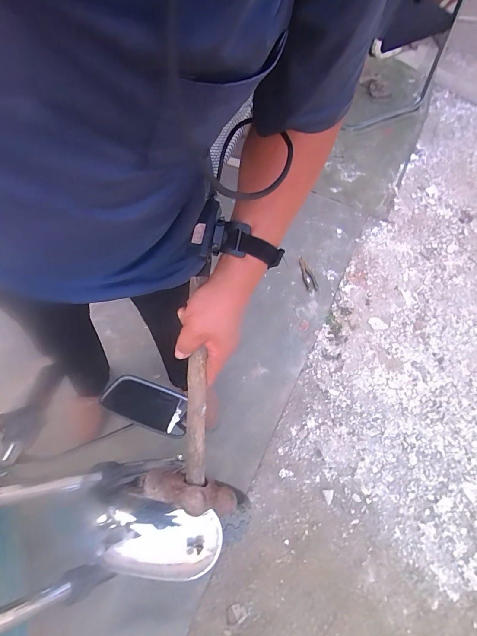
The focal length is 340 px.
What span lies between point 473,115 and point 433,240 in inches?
41.20

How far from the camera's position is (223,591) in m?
0.87

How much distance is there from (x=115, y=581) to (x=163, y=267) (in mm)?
849

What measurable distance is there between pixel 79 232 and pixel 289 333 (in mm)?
990

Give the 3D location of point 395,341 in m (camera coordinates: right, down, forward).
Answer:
(0.569, 0.084, 1.222)

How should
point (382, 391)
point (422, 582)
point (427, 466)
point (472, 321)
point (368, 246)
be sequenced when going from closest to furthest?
point (422, 582)
point (427, 466)
point (382, 391)
point (472, 321)
point (368, 246)

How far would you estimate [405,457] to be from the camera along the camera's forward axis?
102.9 cm

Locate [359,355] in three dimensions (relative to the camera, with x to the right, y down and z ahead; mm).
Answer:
(433, 133, 1201)

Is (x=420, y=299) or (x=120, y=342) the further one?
(x=420, y=299)

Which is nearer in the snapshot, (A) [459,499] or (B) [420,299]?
(A) [459,499]

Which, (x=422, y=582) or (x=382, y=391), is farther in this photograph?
(x=382, y=391)

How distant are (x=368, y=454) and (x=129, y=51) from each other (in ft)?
3.70

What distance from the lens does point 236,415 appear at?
1109mm

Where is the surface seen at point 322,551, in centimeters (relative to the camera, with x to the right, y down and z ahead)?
(22.9, 63.5, 91.6)

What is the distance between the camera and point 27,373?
123.5 cm

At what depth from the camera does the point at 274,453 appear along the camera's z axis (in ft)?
3.40

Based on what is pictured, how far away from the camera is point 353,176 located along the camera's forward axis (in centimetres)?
166.1

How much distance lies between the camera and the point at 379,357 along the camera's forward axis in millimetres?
1188

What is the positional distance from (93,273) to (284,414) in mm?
824

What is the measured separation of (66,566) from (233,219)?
64.4 cm

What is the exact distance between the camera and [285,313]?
127.5 cm

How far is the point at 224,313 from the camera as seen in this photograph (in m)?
0.38

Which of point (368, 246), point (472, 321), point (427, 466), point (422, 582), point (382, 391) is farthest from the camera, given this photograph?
point (368, 246)
